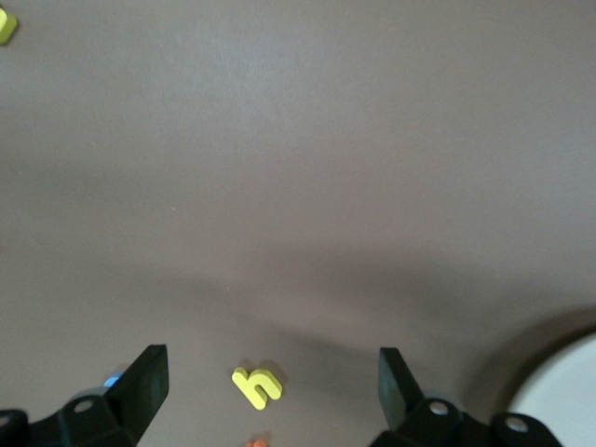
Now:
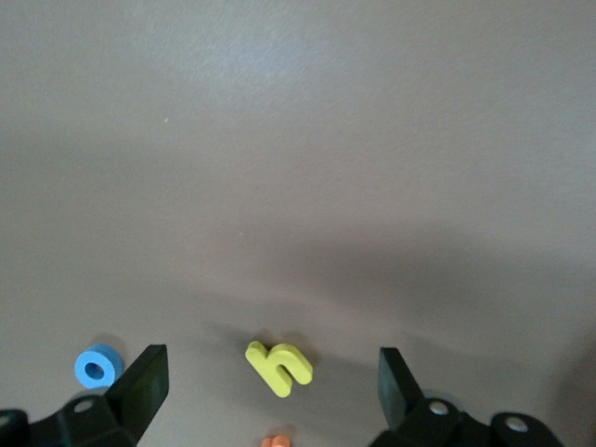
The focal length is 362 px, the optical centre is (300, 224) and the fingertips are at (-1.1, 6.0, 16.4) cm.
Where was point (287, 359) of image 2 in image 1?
[262, 381]
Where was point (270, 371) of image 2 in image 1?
[250, 389]
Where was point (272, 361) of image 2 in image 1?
[251, 382]
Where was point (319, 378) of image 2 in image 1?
[288, 395]
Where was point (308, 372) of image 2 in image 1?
[278, 390]
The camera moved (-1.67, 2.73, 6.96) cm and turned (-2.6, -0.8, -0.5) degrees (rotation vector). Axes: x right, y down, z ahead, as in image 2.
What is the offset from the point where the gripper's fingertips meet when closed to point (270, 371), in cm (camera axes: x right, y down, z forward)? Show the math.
In image 1: (250, 389)
Lens distortion: small
Corrected for the turn = (250, 389) rotated by (2.6, 0.8, 0.5) degrees = (255, 369)
Shift in x = 255 − 270 = -15 px
Pixels from centre = 255 − 300 = -45 px
Depth = (focal length × move right − pixels from centre × move ahead) ÷ shift = (362 × (-1.67) − (-45) × 6.96) ÷ (-15) = (-604.54 − (-313.2)) ÷ (-15) = -291.34 ÷ (-15) = 19.4 cm
Right of the camera = (x − centre x) × depth ÷ focal length = (270 − 300) × 19.4 ÷ 362 = -1.6 cm
Down from the camera = (y − centre y) × depth ÷ focal length = (371 − 224) × 19.4 ÷ 362 = 7.9 cm
Offset = (right, down, depth) − fingertips = (-1.6, 7.9, 19.4) − (-1.1, 6.0, 16.4) = (-0.5, 1.9, 3.0) cm
If I closed now, would that point be between the fingertips? no
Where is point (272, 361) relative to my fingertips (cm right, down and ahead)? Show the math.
In image 1: (251, 382)
Lens distortion: small
Corrected for the turn = (251, 382) rotated by (2.6, 0.8, 0.5) degrees = (256, 362)
Shift in x = 256 − 272 = -16 px
Pixels from centre = 256 − 300 = -44 px
Depth = (focal length × move right − pixels from centre × move ahead) ÷ shift = (362 × (-1.67) − (-44) × 6.96) ÷ (-16) = (-604.54 − (-306.24)) ÷ (-16) = -298.3 ÷ (-16) = 18.6 cm
Right of the camera = (x − centre x) × depth ÷ focal length = (272 − 300) × 18.6 ÷ 362 = -1.4 cm
Down from the camera = (y − centre y) × depth ÷ focal length = (361 − 224) × 18.6 ÷ 362 = 7.0 cm
Offset = (right, down, depth) − fingertips = (-1.4, 7.0, 18.6) − (-1.1, 6.0, 16.4) = (-0.3, 1.0, 2.2) cm
If I closed now, would that point be between the fingertips? no
